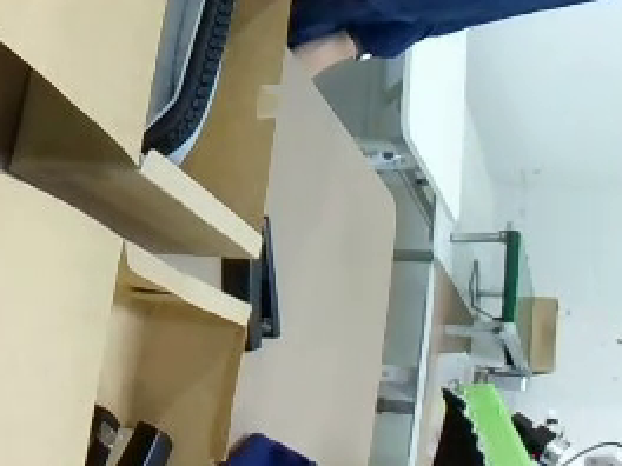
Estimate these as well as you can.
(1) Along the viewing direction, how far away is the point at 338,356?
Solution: Roughly 1.062 m from the viewpoint.
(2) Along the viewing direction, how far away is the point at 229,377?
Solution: Roughly 0.584 m from the viewpoint.
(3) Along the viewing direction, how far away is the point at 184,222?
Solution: Roughly 0.515 m from the viewpoint.
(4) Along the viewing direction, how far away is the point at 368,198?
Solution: Roughly 1.162 m from the viewpoint.
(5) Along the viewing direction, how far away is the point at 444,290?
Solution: Roughly 2.255 m from the viewpoint.
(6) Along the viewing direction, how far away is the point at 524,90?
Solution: Roughly 3.389 m from the viewpoint.
